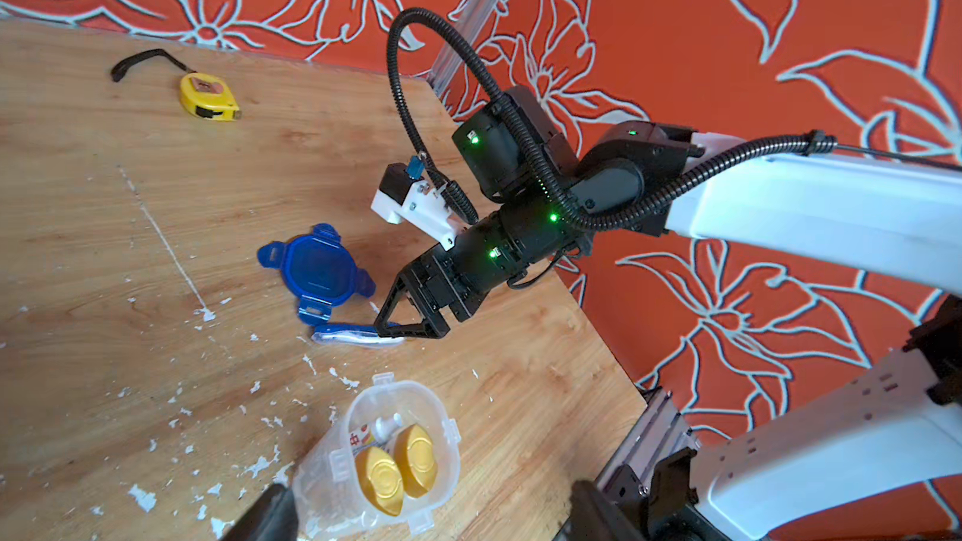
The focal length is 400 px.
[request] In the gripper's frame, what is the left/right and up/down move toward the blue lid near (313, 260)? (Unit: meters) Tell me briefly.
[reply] You'd move 0.134 m left and 0.101 m down.
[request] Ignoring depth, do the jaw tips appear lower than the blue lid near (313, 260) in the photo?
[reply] Yes.
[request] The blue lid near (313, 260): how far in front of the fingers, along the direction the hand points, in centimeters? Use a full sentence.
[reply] In the gripper's forward direction, the gap from the tips to the blue lid near (313, 260) measures 34.6 cm.
